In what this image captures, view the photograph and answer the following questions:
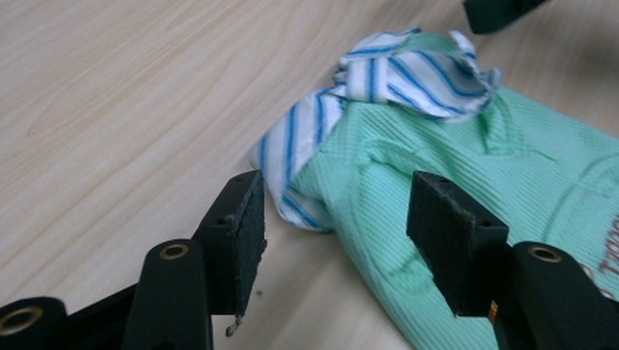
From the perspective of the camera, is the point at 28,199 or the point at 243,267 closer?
the point at 243,267

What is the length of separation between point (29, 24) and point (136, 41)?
0.217ft

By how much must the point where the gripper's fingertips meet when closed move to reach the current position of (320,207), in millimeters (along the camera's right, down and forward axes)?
(-5, 8, 33)

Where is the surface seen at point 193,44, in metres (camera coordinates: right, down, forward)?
(-0.074, -0.084, 0.201)

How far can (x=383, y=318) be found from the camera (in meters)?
0.142

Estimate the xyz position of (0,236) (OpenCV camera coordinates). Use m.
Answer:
(-0.140, 0.028, 0.143)

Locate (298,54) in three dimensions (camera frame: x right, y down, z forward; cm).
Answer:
(-0.7, -7.8, 20.5)

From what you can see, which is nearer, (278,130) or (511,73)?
(278,130)

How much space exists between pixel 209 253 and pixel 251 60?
15.7 cm

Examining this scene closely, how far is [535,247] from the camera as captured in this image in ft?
0.214

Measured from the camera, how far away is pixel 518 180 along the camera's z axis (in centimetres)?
17.9

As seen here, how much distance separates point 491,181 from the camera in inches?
6.35

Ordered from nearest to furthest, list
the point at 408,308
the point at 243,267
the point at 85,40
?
the point at 243,267
the point at 408,308
the point at 85,40

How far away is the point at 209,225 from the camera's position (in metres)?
0.071

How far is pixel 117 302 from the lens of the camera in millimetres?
64

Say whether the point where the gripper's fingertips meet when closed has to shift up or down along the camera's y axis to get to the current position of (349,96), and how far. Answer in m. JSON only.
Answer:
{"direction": "up", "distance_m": 0.046}

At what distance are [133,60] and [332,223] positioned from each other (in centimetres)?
15.6

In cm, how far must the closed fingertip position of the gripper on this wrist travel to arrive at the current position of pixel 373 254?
5.0

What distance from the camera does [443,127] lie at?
16.3 centimetres

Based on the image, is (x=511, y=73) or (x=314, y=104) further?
(x=511, y=73)

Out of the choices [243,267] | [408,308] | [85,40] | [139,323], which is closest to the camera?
[139,323]

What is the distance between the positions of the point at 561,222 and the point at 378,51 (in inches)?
5.34

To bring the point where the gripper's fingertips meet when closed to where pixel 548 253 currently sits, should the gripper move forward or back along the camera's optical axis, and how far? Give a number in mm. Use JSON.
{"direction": "back", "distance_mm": 49}

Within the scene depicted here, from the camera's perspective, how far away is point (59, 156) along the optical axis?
161mm

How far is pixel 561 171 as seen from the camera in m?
0.184

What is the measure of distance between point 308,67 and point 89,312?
0.572 feet
